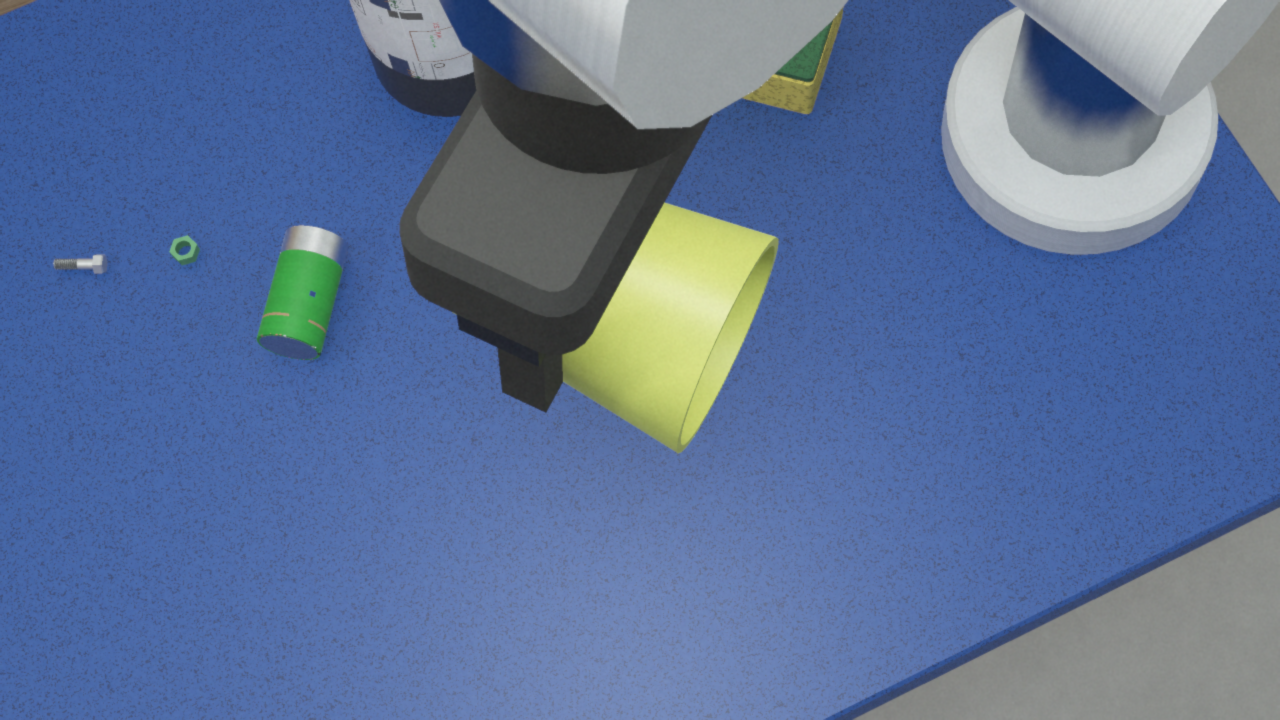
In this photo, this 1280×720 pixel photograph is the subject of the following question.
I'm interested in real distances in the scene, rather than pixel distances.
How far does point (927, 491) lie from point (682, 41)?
0.594 m

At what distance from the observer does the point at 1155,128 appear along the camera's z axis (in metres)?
0.936

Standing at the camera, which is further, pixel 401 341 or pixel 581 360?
pixel 401 341

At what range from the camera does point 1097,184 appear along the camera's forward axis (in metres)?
0.952

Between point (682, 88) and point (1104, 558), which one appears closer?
point (682, 88)

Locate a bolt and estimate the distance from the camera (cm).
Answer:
(83,264), 99.7 cm

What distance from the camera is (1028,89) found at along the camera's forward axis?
0.917 metres

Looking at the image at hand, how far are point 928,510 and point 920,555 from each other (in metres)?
0.023

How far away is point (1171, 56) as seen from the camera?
30.97 inches

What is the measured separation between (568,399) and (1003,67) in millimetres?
281

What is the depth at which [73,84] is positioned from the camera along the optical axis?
3.433 feet

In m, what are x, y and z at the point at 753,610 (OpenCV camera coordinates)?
(0.055, 0.121, 0.918)

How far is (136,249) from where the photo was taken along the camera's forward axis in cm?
100.7

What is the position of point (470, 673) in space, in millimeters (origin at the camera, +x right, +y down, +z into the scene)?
(-81, 150, 914)

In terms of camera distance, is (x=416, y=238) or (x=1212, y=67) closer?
(x=416, y=238)

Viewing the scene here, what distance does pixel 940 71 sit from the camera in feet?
3.347

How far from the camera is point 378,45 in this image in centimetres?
97.7
